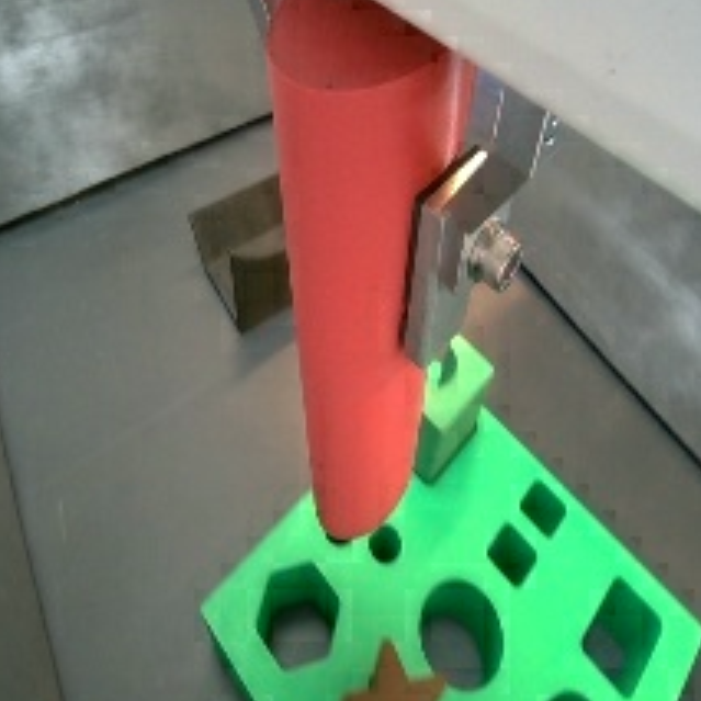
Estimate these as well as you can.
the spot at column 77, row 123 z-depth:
562 millimetres
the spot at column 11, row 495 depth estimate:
384 millimetres
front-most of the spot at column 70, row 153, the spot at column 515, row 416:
the spot at column 515, row 416
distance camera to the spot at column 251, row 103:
653 millimetres
